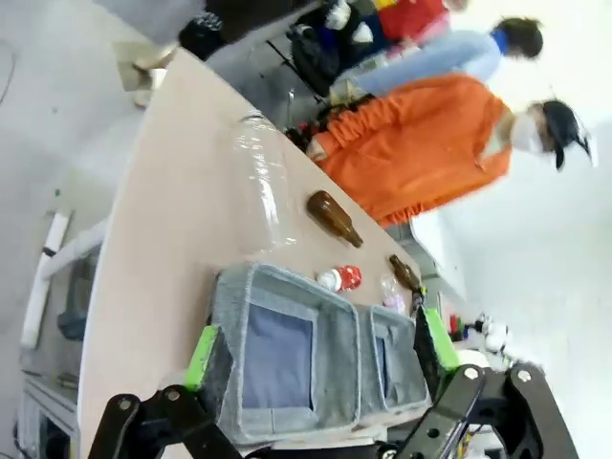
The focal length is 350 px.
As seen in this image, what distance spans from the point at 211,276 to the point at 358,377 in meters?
0.308

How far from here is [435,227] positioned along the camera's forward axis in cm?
207.2

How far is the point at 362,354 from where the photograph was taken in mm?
630

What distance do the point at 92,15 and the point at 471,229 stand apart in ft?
11.177

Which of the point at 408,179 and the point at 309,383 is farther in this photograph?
the point at 408,179

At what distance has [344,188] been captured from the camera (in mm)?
1154

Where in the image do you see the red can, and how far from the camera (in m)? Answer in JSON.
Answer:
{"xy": [342, 278], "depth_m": 0.695}

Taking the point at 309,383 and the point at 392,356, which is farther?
the point at 392,356

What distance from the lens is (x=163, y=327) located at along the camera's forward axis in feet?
1.232

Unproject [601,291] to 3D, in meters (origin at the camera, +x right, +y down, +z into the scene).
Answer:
(2.596, 0.496, 2.219)

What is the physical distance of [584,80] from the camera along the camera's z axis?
2.021m

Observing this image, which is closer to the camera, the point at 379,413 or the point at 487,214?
the point at 379,413

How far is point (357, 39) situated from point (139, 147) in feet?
6.801

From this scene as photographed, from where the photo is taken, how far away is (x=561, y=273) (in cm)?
257.6

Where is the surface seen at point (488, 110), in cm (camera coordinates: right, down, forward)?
(57.5, -39.2, 94.5)

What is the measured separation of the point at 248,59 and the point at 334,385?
2229mm

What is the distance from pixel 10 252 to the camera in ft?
2.610

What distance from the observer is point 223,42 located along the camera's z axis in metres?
1.204
